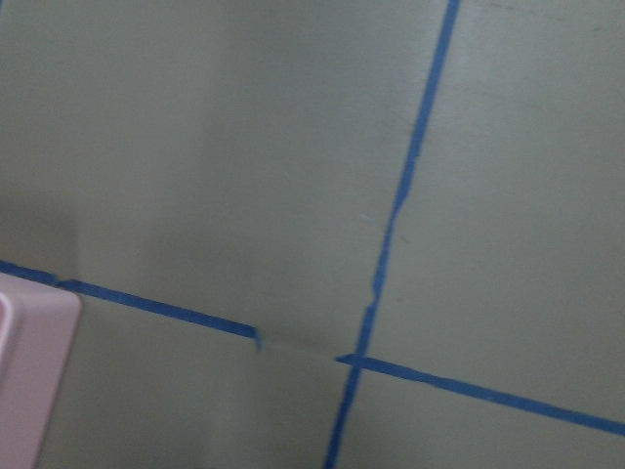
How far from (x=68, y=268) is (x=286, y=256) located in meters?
0.19

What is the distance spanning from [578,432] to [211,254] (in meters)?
0.34

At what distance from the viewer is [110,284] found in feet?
1.28

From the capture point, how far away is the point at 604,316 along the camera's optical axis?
0.37 m

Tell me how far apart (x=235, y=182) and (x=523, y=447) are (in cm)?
32.6

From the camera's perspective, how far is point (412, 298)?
37.9cm

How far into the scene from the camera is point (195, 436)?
38.0cm

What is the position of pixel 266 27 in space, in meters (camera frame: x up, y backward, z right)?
(0.181, -0.399, -0.042)

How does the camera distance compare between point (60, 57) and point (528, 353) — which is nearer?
point (528, 353)

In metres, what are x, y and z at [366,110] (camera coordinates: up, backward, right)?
(0.106, -0.390, 0.046)

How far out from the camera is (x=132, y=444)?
1.250 feet

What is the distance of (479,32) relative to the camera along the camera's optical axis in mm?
391

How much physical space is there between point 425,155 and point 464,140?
3.6cm

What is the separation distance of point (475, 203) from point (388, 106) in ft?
0.36

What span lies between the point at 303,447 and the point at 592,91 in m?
0.39

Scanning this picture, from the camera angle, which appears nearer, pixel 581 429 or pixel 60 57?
pixel 581 429

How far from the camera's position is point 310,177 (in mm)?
389

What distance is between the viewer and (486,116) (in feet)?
1.27

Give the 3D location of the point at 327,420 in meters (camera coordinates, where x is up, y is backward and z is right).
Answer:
(-0.156, -0.376, 0.012)

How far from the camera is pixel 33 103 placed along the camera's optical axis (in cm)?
40.3
